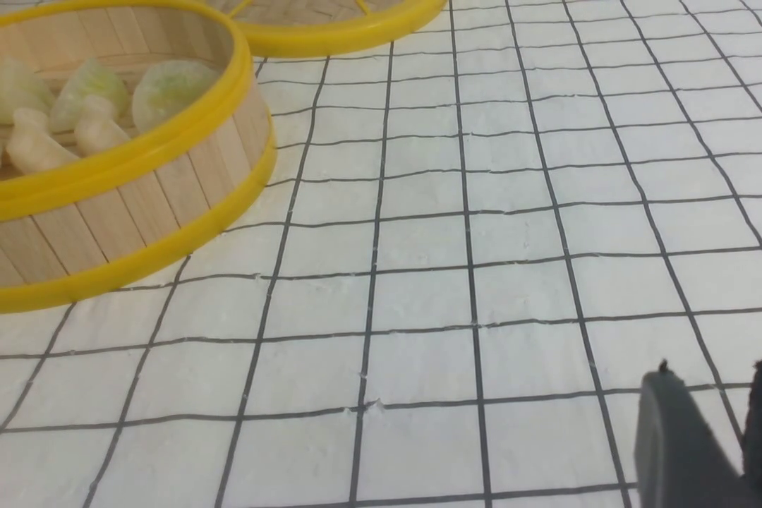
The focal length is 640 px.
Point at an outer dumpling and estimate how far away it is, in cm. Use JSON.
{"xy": [177, 80], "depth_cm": 37.1}
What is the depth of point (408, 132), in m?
0.404
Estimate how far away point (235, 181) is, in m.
0.342
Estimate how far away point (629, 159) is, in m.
0.370
